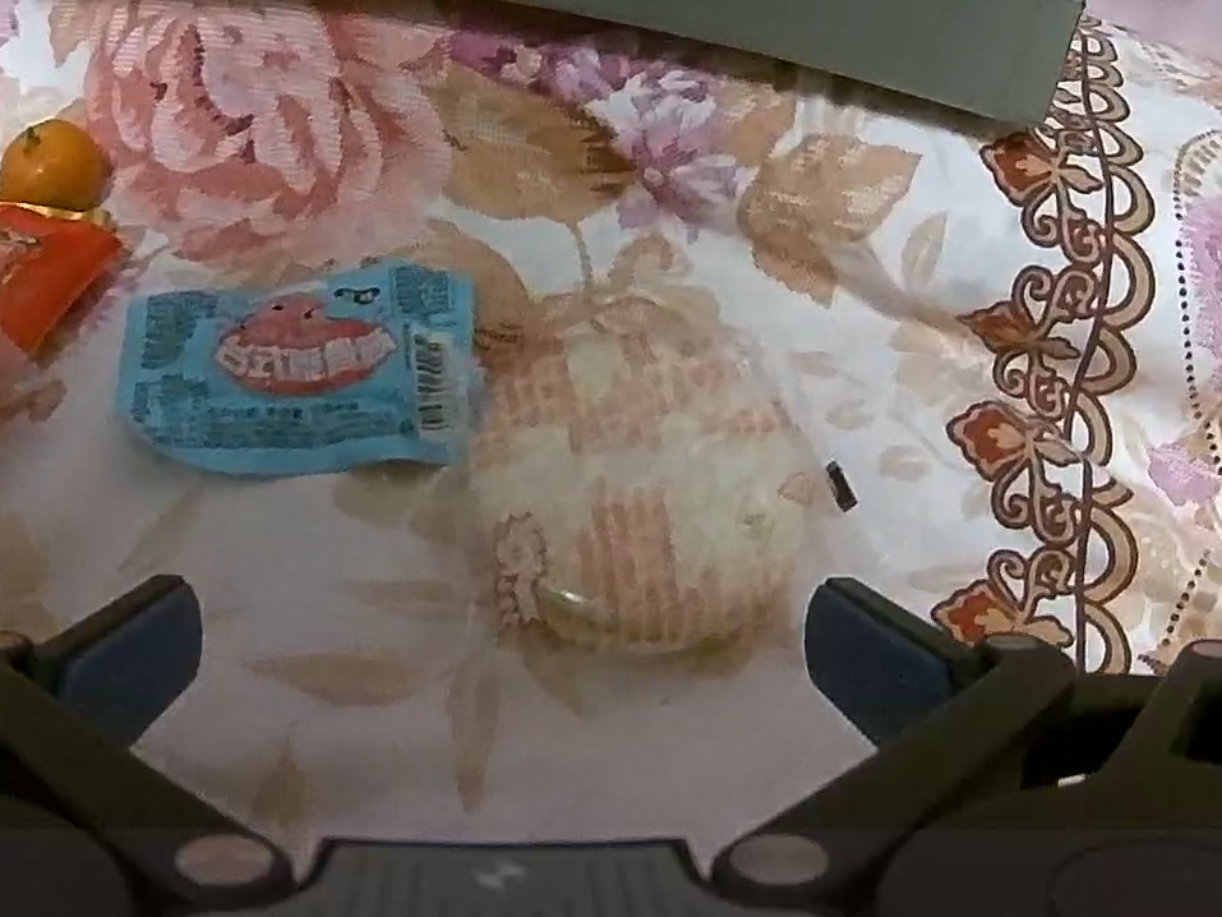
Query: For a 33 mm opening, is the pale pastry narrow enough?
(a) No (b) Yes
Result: a
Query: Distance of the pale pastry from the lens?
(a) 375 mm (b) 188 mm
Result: b
